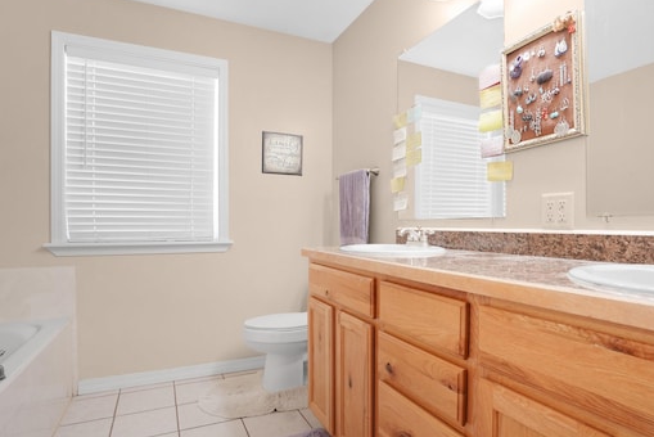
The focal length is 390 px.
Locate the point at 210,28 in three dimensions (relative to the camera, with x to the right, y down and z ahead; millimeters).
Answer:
(-767, -1262, 2648)

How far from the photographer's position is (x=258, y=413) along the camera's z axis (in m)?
2.06

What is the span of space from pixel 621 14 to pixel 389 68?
4.20 feet

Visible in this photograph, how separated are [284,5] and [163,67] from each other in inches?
34.1

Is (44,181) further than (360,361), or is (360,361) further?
(44,181)

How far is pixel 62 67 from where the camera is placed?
7.71 feet

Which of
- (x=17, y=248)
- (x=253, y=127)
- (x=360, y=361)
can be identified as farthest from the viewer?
(x=253, y=127)

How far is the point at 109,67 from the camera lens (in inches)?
97.3

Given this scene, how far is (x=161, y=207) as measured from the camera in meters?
2.57

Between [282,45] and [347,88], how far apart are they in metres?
0.58

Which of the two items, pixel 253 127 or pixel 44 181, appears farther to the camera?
pixel 253 127

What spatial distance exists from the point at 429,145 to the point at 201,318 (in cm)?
184

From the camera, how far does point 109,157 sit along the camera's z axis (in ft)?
8.07

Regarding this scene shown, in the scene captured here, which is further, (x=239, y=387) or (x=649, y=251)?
(x=239, y=387)

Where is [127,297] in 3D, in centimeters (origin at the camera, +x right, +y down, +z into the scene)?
(-121, 48, 248)

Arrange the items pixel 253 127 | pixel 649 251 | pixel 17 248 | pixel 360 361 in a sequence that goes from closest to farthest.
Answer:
pixel 649 251 → pixel 360 361 → pixel 17 248 → pixel 253 127

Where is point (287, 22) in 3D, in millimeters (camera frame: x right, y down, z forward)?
(-262, -1341, 2674)

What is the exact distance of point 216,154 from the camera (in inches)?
105

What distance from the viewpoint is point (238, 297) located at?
2722 mm

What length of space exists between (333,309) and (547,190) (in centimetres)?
92

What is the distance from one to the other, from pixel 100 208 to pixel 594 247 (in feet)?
8.33

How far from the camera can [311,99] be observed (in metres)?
2.91

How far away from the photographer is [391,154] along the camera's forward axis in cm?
221
